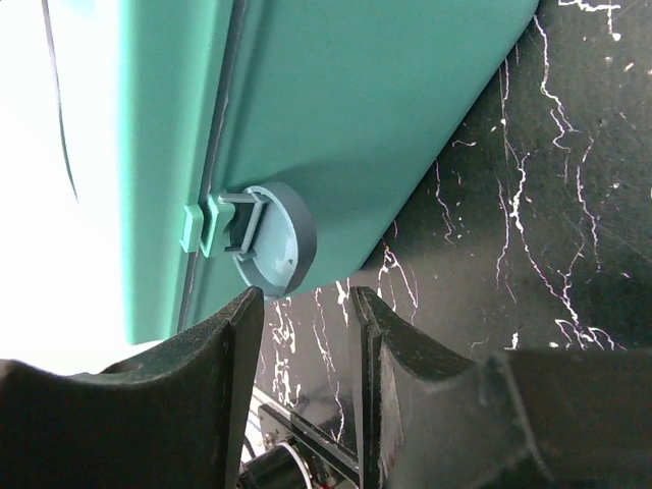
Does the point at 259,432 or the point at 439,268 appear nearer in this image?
the point at 439,268

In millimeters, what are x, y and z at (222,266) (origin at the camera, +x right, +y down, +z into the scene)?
(-46, 8, 176)

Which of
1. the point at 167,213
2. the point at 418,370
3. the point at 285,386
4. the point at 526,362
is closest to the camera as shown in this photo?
the point at 526,362

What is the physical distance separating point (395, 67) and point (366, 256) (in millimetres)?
140

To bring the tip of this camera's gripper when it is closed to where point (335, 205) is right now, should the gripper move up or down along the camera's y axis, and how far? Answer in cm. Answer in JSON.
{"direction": "up", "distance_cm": 3.7}

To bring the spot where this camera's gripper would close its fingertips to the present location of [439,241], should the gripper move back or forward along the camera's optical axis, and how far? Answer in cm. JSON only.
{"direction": "forward", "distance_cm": 6.9}

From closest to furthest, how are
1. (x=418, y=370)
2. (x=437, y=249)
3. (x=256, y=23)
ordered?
1. (x=418, y=370)
2. (x=256, y=23)
3. (x=437, y=249)

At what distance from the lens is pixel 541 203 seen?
16.9 cm

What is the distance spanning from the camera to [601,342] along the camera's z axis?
0.526 ft

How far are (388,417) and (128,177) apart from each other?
0.10m

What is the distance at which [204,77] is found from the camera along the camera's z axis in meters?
0.10

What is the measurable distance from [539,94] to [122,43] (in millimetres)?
152

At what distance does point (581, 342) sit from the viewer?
0.546 ft

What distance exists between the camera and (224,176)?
0.441 ft

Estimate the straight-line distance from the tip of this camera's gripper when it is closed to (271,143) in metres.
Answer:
0.06

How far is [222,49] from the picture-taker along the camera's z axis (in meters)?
0.10

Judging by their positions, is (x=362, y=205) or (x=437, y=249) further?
(x=437, y=249)

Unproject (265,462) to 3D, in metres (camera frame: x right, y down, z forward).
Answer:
(-0.059, 0.205, 0.382)

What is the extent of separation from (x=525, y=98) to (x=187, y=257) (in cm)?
15.4

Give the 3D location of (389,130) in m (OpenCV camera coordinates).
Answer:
(0.026, -0.048, 0.163)

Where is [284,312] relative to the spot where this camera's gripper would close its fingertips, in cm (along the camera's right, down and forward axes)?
(-3.3, 4.5, 24.1)

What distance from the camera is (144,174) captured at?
0.394 feet

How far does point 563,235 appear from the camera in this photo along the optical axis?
165 mm

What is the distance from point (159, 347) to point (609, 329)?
16.4 centimetres

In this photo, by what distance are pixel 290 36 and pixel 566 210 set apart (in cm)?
12.8

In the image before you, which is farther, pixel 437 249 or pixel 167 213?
pixel 437 249

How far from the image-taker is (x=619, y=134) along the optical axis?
0.14 metres
